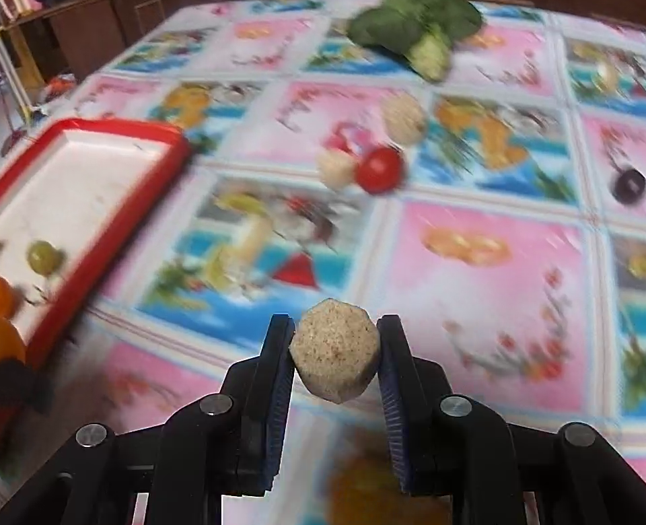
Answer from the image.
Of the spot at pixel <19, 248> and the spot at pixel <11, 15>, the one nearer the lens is the spot at pixel <19, 248>.
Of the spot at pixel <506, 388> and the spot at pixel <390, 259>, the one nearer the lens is the spot at pixel <506, 388>.
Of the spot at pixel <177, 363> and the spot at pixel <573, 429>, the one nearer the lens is the spot at pixel <573, 429>.
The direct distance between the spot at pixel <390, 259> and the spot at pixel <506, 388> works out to 10 cm.
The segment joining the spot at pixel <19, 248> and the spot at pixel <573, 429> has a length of 38 cm.
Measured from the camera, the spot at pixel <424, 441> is 7 cm away.
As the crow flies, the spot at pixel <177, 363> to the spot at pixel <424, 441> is 18 cm.
